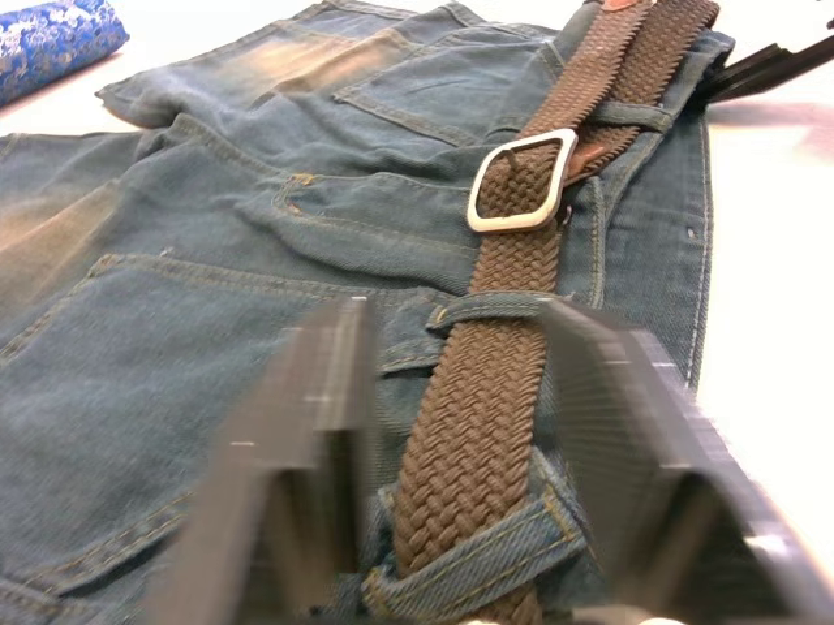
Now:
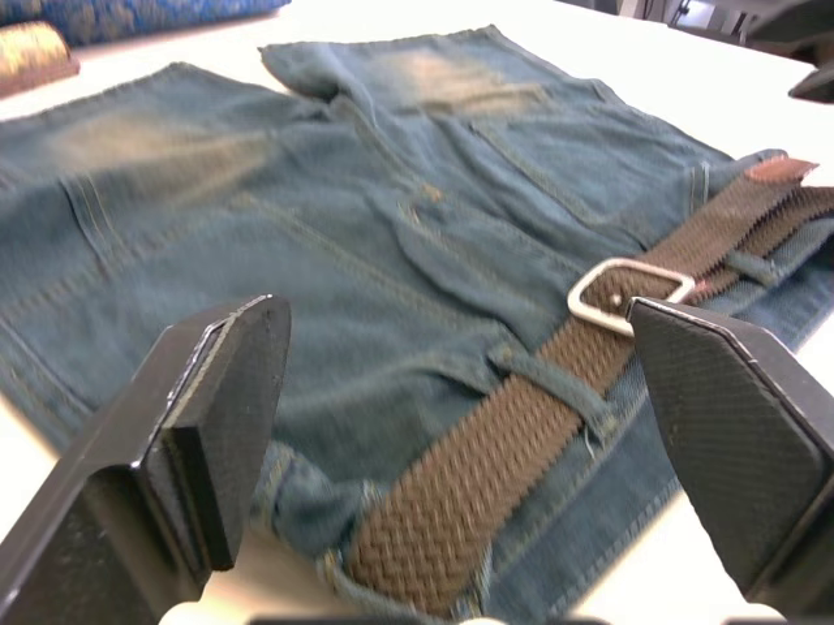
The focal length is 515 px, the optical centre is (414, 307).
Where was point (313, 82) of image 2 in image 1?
[151, 110]
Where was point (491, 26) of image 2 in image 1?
out of view
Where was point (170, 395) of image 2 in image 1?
on the gripper
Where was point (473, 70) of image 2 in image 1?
[327, 41]
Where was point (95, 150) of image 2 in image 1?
out of view
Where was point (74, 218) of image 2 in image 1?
out of view
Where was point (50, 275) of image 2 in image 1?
out of view
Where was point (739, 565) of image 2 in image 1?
on the gripper
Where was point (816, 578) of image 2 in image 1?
on the gripper
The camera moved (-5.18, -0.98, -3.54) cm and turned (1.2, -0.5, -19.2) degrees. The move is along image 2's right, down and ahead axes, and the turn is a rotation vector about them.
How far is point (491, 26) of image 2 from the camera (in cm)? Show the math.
Same point in image 1: out of view, so can't triangulate
Estimated depth ~ 60.0 cm
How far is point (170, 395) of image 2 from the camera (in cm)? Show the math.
Same point in image 1: it moves with the camera, so can't triangulate
Estimated depth ~ 6.4 cm
